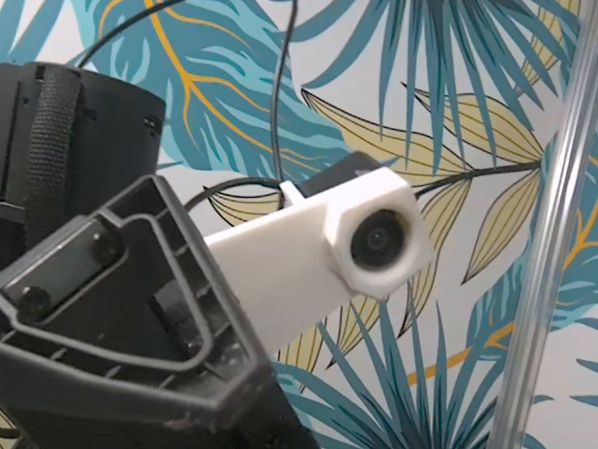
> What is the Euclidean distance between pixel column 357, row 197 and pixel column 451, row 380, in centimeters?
around 67.9cm
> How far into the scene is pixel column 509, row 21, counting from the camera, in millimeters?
around 838mm
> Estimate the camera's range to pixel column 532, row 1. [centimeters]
around 85.1cm
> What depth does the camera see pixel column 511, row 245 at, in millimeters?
around 856mm
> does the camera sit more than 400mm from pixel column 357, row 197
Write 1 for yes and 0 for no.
0
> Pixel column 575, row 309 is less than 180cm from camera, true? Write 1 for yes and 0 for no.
1
